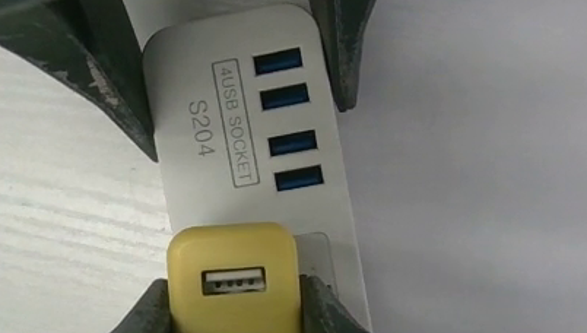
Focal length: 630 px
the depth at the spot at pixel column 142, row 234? About 20.3 cm from the camera.
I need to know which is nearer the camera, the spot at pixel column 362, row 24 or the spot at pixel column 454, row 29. The spot at pixel column 362, row 24 is in front.
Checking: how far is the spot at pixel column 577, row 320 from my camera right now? The camera is 20.4 cm from the spot at pixel column 577, row 320.
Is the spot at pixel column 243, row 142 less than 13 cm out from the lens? no
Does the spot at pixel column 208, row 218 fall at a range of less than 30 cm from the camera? yes
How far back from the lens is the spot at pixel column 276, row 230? Estimated at 12.2 cm.
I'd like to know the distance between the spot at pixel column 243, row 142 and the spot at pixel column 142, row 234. ~5.7 cm
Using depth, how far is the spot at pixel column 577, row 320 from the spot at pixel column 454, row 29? Around 9.9 cm, point to point.
